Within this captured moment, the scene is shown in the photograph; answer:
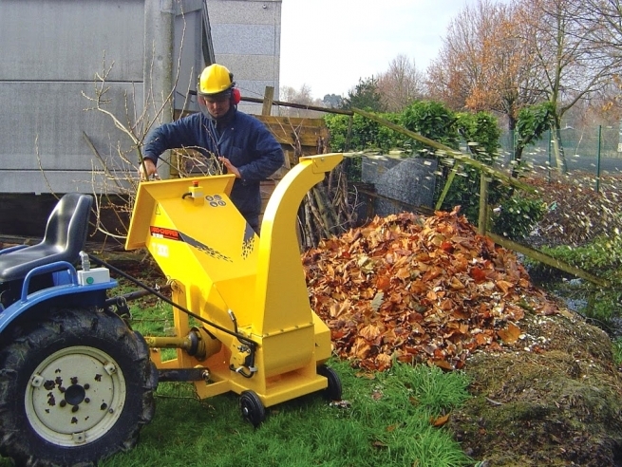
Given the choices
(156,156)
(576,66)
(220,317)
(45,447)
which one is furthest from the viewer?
(576,66)

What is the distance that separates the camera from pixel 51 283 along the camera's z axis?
3770 mm

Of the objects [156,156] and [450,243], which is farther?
[450,243]

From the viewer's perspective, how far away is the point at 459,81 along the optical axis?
1604 inches

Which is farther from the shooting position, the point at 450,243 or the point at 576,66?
the point at 576,66

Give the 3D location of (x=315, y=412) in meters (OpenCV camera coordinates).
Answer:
(0.03, 1.13, 4.21)

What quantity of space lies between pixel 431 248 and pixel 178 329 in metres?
2.97

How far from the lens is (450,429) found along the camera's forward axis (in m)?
4.04

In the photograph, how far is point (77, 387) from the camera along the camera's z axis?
346cm

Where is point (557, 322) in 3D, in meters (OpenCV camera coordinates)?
(2.11, 0.76, 5.71)

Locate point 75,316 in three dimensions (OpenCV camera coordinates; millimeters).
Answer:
(-1224, 432, 3469)

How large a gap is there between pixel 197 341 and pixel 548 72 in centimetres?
3002

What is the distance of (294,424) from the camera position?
402 centimetres

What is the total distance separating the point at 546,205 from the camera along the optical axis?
1008cm

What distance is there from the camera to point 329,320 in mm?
5918

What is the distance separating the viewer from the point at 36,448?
3291mm

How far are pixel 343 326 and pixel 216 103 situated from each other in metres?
2.12

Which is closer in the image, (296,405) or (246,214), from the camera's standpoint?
(296,405)

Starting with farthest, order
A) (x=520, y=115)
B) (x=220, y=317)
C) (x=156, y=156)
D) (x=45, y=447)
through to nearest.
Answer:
(x=520, y=115) > (x=156, y=156) > (x=220, y=317) > (x=45, y=447)

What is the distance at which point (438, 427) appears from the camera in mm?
4152

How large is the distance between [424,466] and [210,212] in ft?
6.53

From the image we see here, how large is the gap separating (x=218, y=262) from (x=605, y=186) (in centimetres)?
1000

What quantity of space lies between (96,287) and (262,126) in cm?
222
